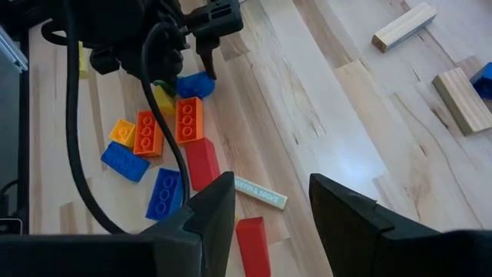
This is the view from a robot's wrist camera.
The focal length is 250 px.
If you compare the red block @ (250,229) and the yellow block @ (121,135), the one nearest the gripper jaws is the red block.
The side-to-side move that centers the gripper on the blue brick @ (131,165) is 7 inches left.
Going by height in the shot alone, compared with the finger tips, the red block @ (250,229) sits lower.
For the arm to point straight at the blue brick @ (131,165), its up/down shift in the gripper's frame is 4 inches down.
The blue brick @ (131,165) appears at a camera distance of 13 inches.
